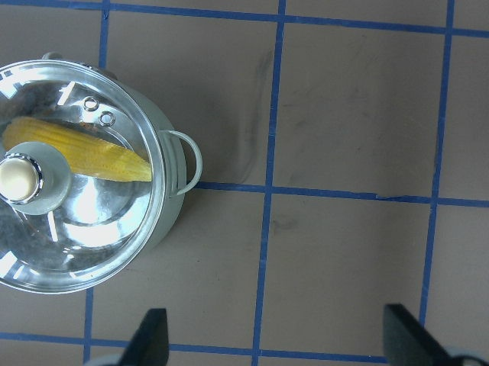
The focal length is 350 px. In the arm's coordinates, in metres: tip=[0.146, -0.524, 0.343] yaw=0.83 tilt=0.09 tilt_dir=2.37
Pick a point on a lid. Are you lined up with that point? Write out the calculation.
Lid: at (82, 182)
Going straight down, the gripper lands at: (255, 223)
Error right in the image ≈ -0.210 m
Error up in the image ≈ 0.063 m
Image right, in the arm's axes = (cos(yaw), sin(yaw)) = (cos(0.83), sin(0.83)) = (0.675, 0.738)
Image up, in the arm's axes = (-sin(yaw), cos(yaw)) = (-0.738, 0.675)
Move = error right × image right + error up × image up = -0.210 × (0.675, 0.738) + 0.063 × (-0.738, 0.675) = (-0.188, -0.112) m
Goal = tip + move = (0.146, -0.524) + (-0.188, -0.112) = (-0.042, -0.636) m
Distance to move = √((-0.188)² + (-0.112)²) = 0.219 m
Lined up (within 0.02 m)? 0.219 ≥ 0.02, so no
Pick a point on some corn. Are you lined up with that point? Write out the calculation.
Corn: at (92, 156)
Going straight down, the gripper lands at: (255, 223)
Error right in the image ≈ -0.185 m
Error up in the image ≈ 0.092 m
Image right, in the arm's axes = (cos(yaw), sin(yaw)) = (cos(0.83), sin(0.83)) = (0.675, 0.738)
Image up, in the arm's axes = (-sin(yaw), cos(yaw)) = (-0.738, 0.675)
Move = error right × image right + error up × image up = -0.185 × (0.675, 0.738) + 0.092 × (-0.738, 0.675) = (-0.193, -0.074) m
Goal = tip + move = (0.146, -0.524) + (-0.193, -0.074) = (-0.047, -0.598) m
Distance to move = √((-0.193)² + (-0.074)²) = 0.207 m
Lined up (within 0.02 m)? 0.207 ≥ 0.02, so no
